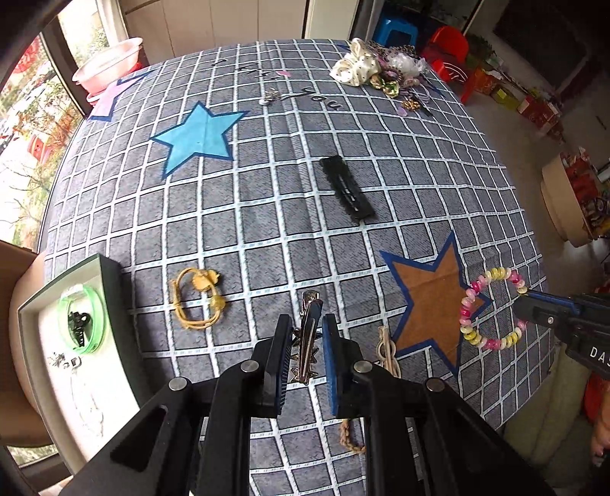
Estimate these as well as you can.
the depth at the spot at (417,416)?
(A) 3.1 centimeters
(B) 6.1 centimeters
B
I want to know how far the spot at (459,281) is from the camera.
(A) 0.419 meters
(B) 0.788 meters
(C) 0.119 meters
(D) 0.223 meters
D
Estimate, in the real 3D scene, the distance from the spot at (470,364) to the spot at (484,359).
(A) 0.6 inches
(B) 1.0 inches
B
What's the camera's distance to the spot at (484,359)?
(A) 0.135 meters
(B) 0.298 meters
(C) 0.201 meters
C
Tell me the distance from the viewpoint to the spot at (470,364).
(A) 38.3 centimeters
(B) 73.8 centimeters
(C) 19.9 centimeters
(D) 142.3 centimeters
C
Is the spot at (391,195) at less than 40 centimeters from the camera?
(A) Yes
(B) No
A
